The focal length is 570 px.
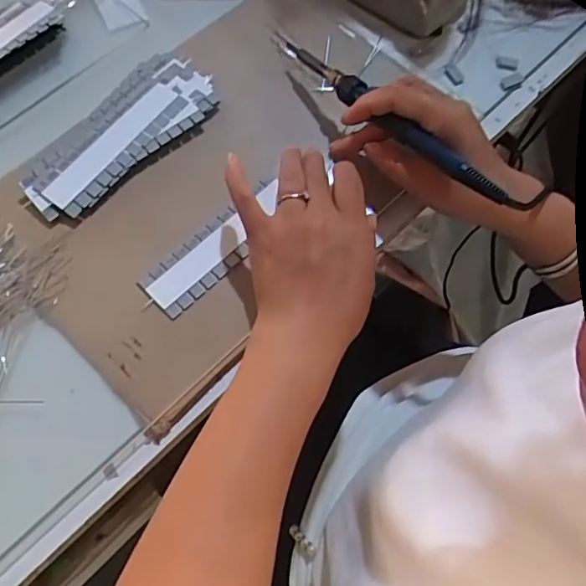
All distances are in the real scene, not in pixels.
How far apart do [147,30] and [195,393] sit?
315mm

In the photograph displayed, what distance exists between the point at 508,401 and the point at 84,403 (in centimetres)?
26.0

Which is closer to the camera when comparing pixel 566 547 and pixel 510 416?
pixel 566 547

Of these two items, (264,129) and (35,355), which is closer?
(35,355)

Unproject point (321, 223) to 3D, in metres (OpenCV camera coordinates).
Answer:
(0.018, -0.043, 0.352)

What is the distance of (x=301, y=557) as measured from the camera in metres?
0.442

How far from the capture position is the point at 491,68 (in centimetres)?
48.1

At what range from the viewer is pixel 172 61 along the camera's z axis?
0.459 m

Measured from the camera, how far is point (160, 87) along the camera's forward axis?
1.449 ft

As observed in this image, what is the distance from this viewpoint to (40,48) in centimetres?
45.5

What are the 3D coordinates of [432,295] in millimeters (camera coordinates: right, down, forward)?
(211, 3, 860)

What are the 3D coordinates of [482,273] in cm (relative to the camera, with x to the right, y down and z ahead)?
(30.8, -3.2, 92.1)

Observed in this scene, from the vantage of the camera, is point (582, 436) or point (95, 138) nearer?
point (582, 436)

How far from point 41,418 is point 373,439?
9.44 inches

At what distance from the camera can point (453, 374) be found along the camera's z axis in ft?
1.606

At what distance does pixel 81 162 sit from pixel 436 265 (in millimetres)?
586

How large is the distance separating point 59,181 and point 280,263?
18.3cm

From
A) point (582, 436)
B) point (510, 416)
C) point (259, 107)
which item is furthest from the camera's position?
point (259, 107)

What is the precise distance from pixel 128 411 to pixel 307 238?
0.532 feet

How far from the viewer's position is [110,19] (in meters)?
0.479

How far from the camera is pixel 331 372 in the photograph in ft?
1.121

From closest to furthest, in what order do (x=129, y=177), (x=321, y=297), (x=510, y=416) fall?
(x=510, y=416), (x=321, y=297), (x=129, y=177)

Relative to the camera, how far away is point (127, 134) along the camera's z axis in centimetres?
42.3
